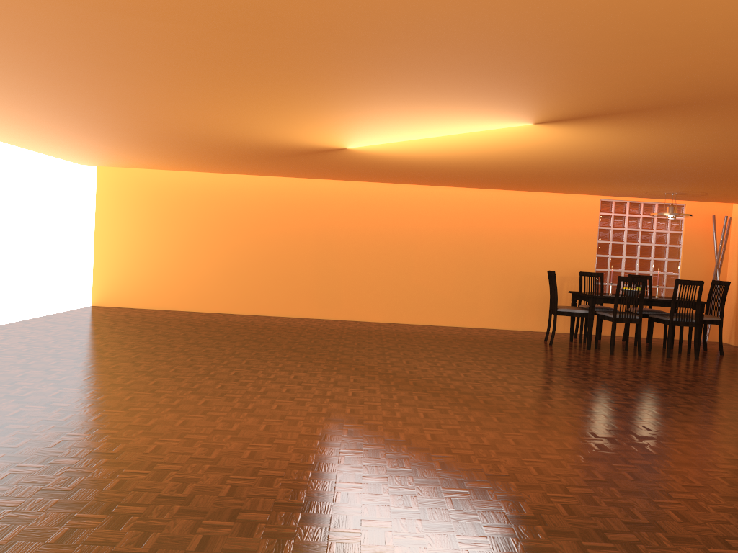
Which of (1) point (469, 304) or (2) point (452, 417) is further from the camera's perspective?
(1) point (469, 304)

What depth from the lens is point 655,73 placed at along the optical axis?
102 inches

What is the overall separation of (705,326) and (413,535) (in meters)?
6.22

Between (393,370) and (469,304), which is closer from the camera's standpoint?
(393,370)

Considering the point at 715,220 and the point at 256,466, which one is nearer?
the point at 256,466

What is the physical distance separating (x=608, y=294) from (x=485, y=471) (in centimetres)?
469

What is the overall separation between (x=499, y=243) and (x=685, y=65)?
18.4ft

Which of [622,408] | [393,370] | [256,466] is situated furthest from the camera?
[393,370]

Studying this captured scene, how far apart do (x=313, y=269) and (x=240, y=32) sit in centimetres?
572

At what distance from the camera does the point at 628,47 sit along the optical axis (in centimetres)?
230

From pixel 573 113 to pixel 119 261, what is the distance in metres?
6.31

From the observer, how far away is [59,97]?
376 cm

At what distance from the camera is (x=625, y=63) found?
2.50m

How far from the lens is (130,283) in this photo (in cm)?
806

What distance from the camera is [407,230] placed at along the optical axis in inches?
316

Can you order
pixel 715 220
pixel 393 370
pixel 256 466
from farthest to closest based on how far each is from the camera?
pixel 715 220
pixel 393 370
pixel 256 466

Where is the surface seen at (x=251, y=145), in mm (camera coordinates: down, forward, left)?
(-1071, 5232, 959)

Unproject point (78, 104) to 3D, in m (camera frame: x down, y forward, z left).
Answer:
(-1.06, 3.93, 1.79)

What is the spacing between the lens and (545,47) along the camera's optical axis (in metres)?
2.37

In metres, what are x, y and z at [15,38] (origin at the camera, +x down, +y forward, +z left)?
(-0.98, 2.64, 1.46)

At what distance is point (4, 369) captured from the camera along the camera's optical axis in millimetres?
4188

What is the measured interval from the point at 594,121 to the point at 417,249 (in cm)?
456

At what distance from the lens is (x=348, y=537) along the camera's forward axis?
2063 mm
